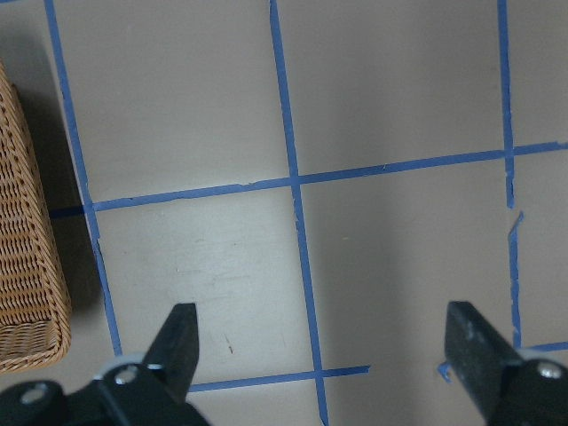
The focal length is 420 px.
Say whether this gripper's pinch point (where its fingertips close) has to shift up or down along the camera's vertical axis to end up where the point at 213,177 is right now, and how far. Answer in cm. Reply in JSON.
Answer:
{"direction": "up", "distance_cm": 7.7}

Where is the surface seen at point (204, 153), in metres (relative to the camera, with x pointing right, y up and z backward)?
(-0.097, 0.064, -0.463)

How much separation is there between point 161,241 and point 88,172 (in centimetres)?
11.3

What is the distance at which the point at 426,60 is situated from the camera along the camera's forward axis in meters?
0.444

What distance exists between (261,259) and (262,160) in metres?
0.114

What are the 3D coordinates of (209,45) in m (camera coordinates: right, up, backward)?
(-0.088, 0.178, -0.444)

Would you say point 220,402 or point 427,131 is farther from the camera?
point 220,402

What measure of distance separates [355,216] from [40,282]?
1.197 ft

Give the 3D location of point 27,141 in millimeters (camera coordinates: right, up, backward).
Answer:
(-273, 73, -428)

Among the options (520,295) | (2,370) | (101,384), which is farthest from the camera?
(520,295)

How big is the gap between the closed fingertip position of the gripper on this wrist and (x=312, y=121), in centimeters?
32.7

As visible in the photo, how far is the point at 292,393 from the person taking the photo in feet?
1.666

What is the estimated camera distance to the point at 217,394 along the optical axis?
20.06 inches

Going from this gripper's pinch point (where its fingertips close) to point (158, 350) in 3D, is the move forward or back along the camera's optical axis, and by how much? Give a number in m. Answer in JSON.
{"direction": "back", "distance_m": 0.046}

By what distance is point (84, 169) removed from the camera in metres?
0.468

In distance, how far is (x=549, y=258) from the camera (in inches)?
18.77

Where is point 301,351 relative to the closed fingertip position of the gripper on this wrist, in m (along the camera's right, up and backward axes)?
(0.001, -0.129, -0.340)

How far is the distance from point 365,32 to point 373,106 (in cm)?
7.7

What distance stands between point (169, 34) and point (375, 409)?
497 millimetres

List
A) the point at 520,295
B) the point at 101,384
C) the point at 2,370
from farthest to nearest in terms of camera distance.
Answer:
the point at 520,295 > the point at 2,370 > the point at 101,384

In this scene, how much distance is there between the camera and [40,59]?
0.449 m

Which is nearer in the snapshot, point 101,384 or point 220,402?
point 101,384

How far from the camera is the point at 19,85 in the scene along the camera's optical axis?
0.454 meters

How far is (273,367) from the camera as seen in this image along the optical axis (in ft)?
1.649

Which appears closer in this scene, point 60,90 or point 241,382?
point 60,90

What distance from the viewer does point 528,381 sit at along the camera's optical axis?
95mm

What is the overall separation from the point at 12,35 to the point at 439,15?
1.502ft
